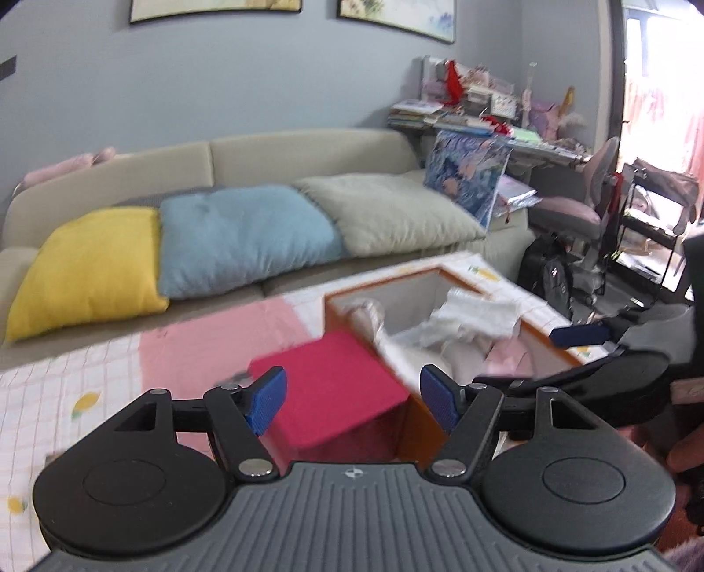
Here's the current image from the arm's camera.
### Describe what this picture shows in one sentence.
Black robotic grippers reach over a table holding an open brown box of white and pink items, with a beige sofa, colourful cushions and a cluttered desk behind.

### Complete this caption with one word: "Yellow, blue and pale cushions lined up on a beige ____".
Sofa

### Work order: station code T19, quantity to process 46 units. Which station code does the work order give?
T19

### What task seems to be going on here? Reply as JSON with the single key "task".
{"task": "packing or unpacking an open box on a table"}

### Which of the two, pixel (566, 301) or pixel (564, 78), is further from the camera?
The more distant is pixel (564, 78).

### Is the red cloth at (335, 387) in excess of 680mm from the lens?
no

